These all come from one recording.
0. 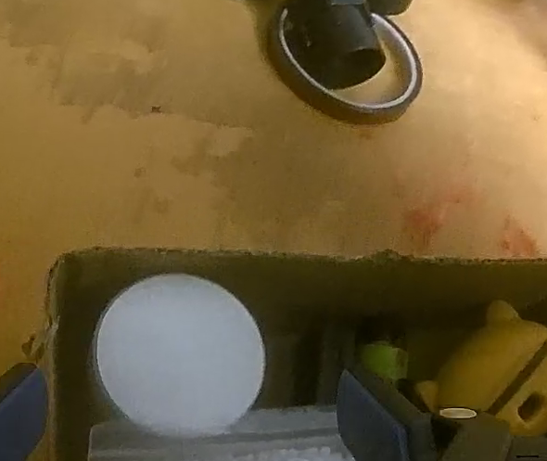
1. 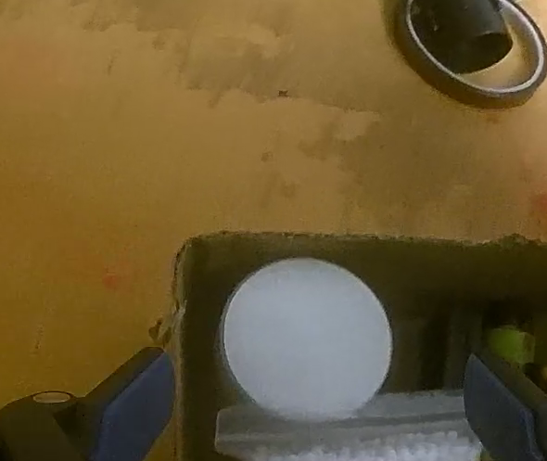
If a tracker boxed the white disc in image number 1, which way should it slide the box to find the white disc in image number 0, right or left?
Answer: Left.
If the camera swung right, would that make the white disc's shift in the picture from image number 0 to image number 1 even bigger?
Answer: No.
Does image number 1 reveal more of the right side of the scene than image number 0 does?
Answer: No.
